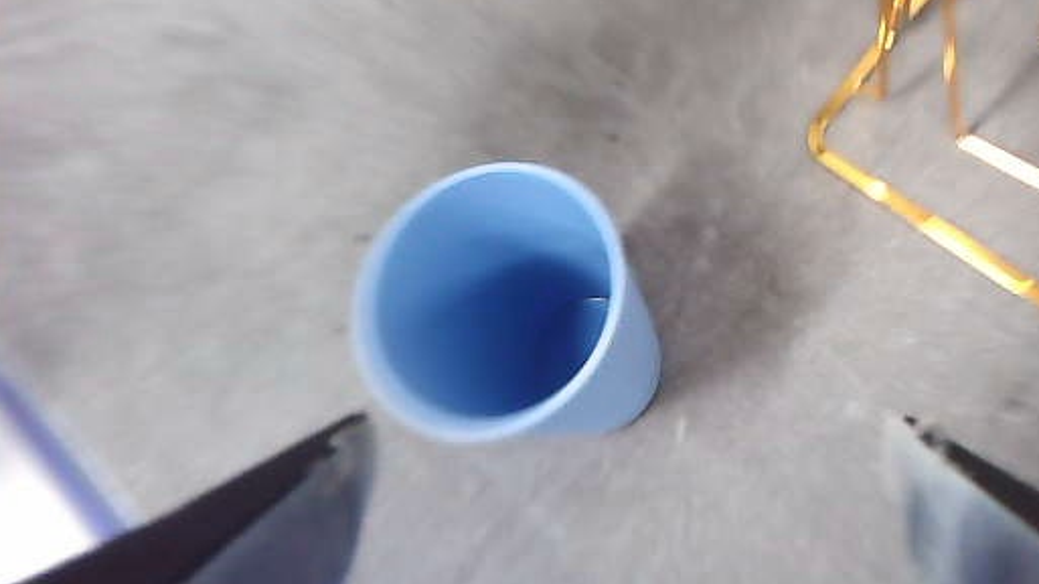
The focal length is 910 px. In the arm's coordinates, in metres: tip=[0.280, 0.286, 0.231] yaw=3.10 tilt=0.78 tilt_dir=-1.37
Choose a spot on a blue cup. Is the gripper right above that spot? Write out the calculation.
Blue cup: at (503, 325)
Where the gripper would land: (776, 548)
Offset right in the picture ≈ -0.097 m
Offset up in the picture ≈ 0.078 m
Picture right, in the arm's axes = (cos(yaw), sin(yaw)) = (cos(3.10), sin(3.10)) = (-0.999, 0.042)
Picture up, in the arm's axes = (-sin(yaw), cos(yaw)) = (-0.042, -0.999)
Move = offset right * picture right + offset up * picture up = -0.097 * (-0.999, 0.042) + 0.078 * (-0.042, -0.999) = (0.094, -0.082) m
New position = tip + move = (0.280, 0.286) + (0.094, -0.082) = (0.374, 0.204) m
Distance to move = sqrt(0.094^2 + (-0.082)^2) = 0.125 m
Lined up (within 0.02 m)? 0.125 >= 0.02, so no
